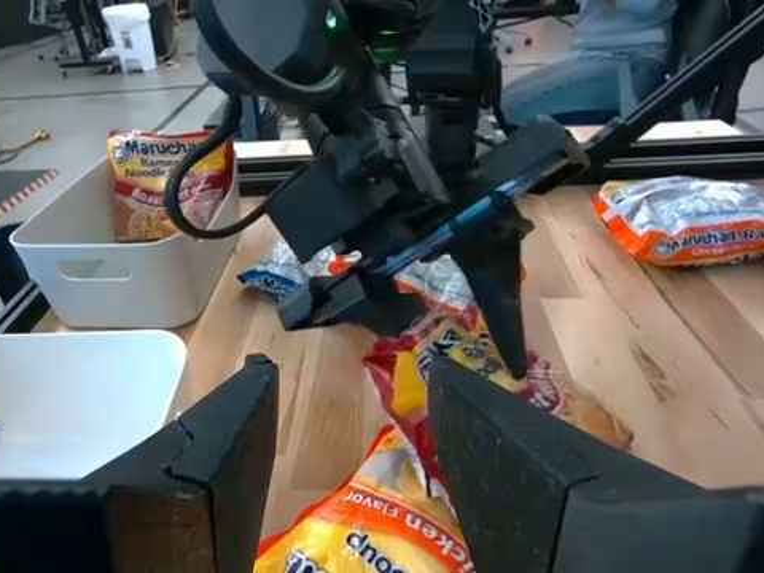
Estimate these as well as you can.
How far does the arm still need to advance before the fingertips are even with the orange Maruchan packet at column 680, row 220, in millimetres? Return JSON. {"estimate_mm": 302}
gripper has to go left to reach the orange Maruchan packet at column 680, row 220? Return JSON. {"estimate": false}
